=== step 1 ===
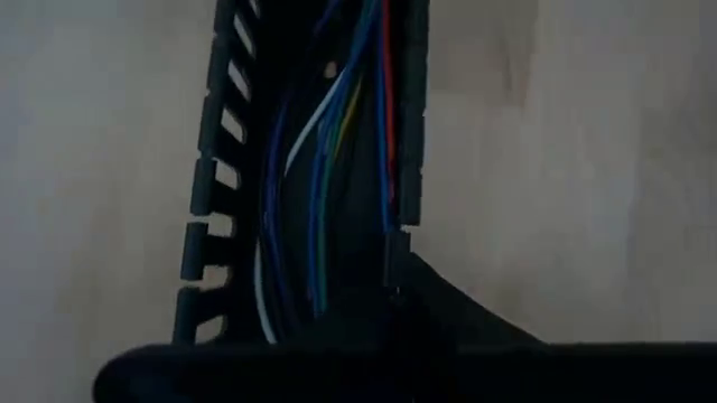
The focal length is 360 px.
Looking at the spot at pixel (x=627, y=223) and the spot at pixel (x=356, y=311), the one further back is the spot at pixel (x=627, y=223).
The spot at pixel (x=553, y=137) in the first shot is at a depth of 12.6 cm.
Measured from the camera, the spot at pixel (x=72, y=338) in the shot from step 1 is 11.5 cm away.
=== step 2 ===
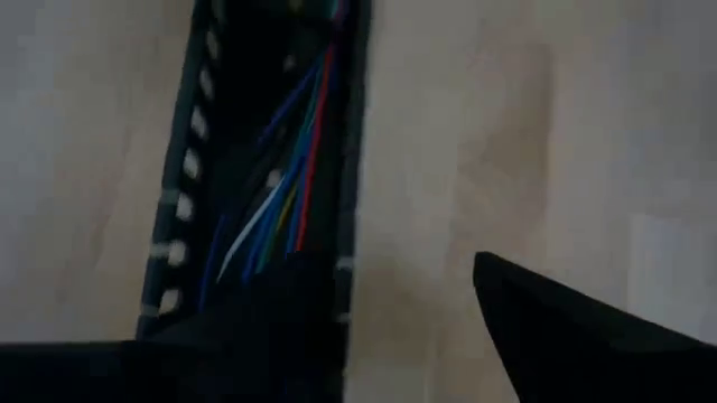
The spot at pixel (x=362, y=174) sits 14.5 cm from the camera.
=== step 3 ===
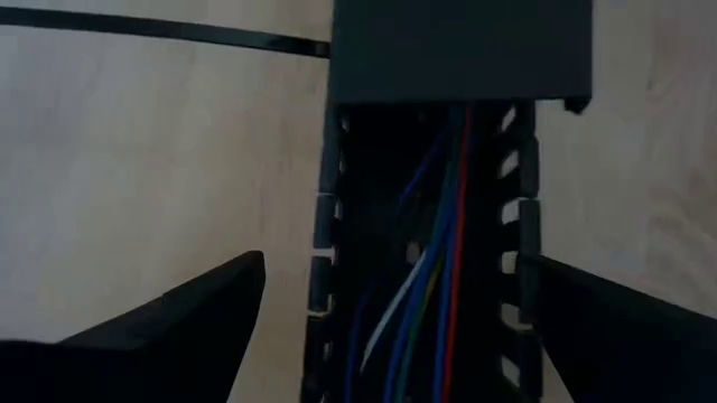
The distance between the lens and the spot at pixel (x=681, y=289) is 11.2 cm.
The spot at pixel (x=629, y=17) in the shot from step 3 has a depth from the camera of 13.0 cm.
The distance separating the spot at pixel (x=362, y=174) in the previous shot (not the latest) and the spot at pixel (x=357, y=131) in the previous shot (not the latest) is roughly 1.7 cm.
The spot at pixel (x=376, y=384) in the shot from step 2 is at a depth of 13.3 cm.
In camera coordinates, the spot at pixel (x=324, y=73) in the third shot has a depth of 13.9 cm.
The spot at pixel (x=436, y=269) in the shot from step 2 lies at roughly 14.4 cm from the camera.
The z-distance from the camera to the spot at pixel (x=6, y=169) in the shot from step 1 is 11.9 cm.
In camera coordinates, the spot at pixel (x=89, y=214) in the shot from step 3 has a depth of 14.0 cm.
